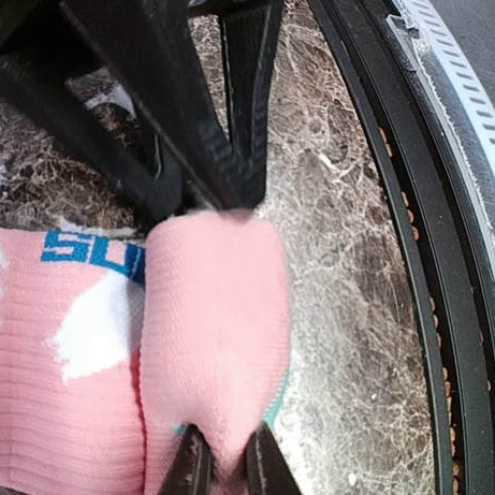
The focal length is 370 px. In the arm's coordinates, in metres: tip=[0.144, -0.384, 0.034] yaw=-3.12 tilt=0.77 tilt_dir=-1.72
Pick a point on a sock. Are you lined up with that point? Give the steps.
Sock: pixel (218, 321)
Spot straight below the gripper: (227, 434)
Error right in the picture ≈ -0.005 m
Error up in the picture ≈ 0.030 m
Picture right, in the arm's axes = (cos(yaw), sin(yaw)) = (cos(-3.12), sin(-3.12)) = (-1.000, -0.022)
Picture up, in the arm's axes = (-sin(yaw), cos(yaw)) = (0.022, -1.000)
Move = error right · picture right + error up · picture up = -0.005 · (-1.000, -0.022) + 0.030 · (0.022, -1.000) = (0.006, -0.030) m
New position = tip + move = (0.144, -0.384) + (0.006, -0.030) = (0.150, -0.414) m
Distance to move = √(0.006² + (-0.030)²) = 0.031 m
Lined up (within 0.02 m)? 0.031 ≥ 0.02, so no
